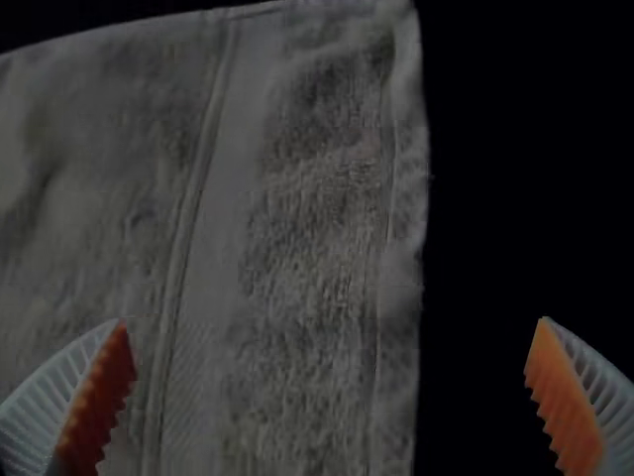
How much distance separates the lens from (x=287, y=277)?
17.9cm

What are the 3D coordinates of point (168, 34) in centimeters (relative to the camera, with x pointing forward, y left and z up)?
(23.3, 7.4, 10.3)

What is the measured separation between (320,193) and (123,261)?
0.077 meters

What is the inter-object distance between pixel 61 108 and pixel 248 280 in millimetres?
135

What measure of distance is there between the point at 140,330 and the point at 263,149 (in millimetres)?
80

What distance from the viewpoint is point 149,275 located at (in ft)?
0.616

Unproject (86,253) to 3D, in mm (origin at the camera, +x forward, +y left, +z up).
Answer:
(195, 93, -1)

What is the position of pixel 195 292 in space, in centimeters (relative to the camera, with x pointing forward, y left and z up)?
(18.2, 4.4, -1.4)

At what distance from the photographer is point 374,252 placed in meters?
0.177

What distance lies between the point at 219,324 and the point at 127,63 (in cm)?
13.8

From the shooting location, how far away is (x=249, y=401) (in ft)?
0.541

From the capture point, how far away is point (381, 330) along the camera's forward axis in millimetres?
167

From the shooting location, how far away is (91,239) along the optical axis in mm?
197

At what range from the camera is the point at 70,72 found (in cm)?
23.4

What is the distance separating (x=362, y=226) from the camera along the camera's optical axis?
182mm

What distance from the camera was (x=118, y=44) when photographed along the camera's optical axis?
9.31 inches

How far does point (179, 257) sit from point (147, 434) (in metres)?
0.065

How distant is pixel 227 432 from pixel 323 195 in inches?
3.39

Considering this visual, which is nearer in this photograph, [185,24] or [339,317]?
[339,317]

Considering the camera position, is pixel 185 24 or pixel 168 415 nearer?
pixel 168 415

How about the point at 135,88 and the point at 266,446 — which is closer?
the point at 266,446
